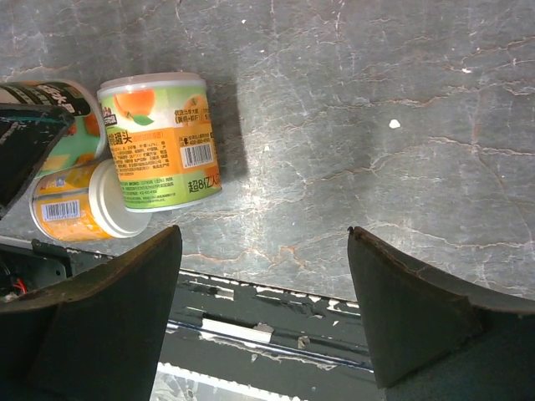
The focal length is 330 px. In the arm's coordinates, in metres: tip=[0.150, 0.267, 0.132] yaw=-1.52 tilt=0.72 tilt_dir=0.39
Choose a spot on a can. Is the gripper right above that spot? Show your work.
Can: pixel (156, 113)
Spot straight below the gripper: (306, 190)
Error right in the image ≈ -0.085 m
Error up in the image ≈ 0.058 m
Image right, in the arm's axes = (cos(yaw), sin(yaw)) = (cos(-1.52), sin(-1.52)) = (0.051, -0.999)
Image up, in the arm's axes = (-sin(yaw), cos(yaw)) = (0.999, 0.051)
Move = error right × image right + error up × image up = -0.085 × (0.051, -0.999) + 0.058 × (0.999, 0.051) = (0.054, 0.088) m
New position = tip + move = (0.150, 0.267) + (0.054, 0.088) = (0.204, 0.355) m
Length of the move = √(0.054² + 0.088²) = 0.103 m
Lined up (within 0.02 m)? 0.103 ≥ 0.02, so no
